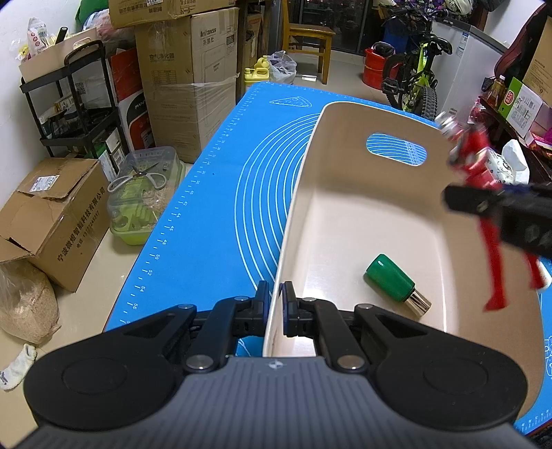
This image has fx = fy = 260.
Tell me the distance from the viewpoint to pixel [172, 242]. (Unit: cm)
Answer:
26.2 cm
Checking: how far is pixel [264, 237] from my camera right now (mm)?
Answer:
277 mm
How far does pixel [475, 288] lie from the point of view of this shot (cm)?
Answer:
19.3 cm
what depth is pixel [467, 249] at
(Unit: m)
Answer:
0.222 m
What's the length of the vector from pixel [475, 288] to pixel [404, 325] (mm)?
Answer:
195 mm
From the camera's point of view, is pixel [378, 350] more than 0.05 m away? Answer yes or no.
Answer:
yes
